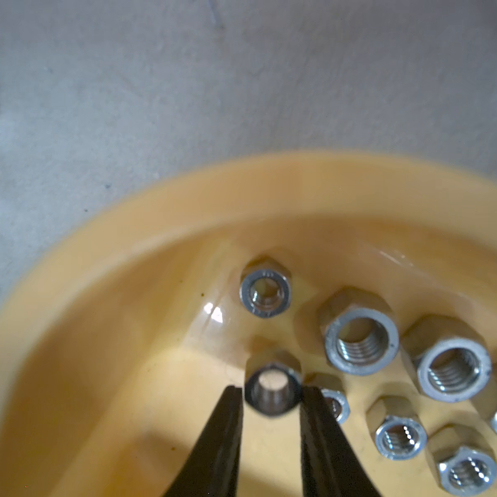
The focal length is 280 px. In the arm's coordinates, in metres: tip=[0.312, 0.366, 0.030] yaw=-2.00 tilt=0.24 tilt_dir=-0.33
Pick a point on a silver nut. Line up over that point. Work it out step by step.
Silver nut: at (396, 428)
Going straight down, the gripper lands at: (272, 406)
Offset right in the picture: about 0.049 m
Offset up in the picture: about -0.020 m
Picture right, in the arm's axes = (cos(yaw), sin(yaw)) = (cos(-2.00), sin(-2.00)) = (-0.416, -0.909)
Picture up, in the arm's axes = (-sin(yaw), cos(yaw)) = (0.909, -0.416)
Move = offset right * picture right + offset up * picture up = 0.049 * (-0.416, -0.909) + (-0.020) * (0.909, -0.416) = (-0.039, -0.036) m
Target = tip + move = (0.312, 0.366) + (-0.039, -0.036) = (0.273, 0.330) m
Distance to move = sqrt((-0.039)^2 + (-0.036)^2) = 0.053 m
Lined up already (within 0.02 m)? 0.053 >= 0.02, so no
